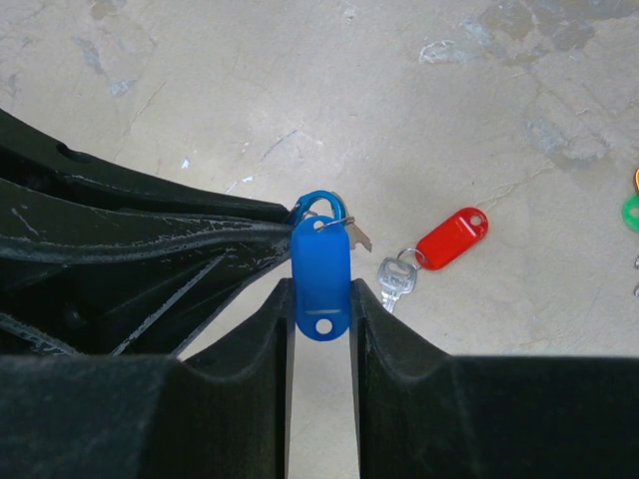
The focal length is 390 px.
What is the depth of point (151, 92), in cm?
30.0
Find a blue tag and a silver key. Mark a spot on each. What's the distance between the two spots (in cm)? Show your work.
Blue tag: pixel (320, 251), depth: about 14.5 cm
Silver key: pixel (397, 281), depth: about 25.6 cm
Offset in the image plane: about 5.3 cm
Depth offset = 25.6 - 14.5 = 11.1 cm
Straight-line distance = sqrt(offset in the image plane^2 + depth offset^2) = sqrt(5.3^2 + 11.1^2) = 12.3 cm
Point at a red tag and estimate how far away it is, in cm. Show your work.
Location: (464, 229)
Edge pixels: (419, 262), (483, 215)
Size in the image = sqrt((483 - 419)^2 + (262 - 215)^2) = 79 px
Real size: about 4.8 cm
Distance from the camera = focal length * real size / size in the image = 390 * 4.8 / 79 = 23.7 cm
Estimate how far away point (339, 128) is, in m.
0.259
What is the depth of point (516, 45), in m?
0.224
